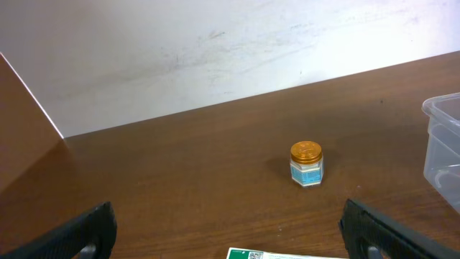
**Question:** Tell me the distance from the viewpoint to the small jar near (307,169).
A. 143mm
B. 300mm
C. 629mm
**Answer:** B. 300mm

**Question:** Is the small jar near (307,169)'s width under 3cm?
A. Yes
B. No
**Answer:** B. No

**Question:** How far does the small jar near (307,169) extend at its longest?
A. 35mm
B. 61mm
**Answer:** B. 61mm

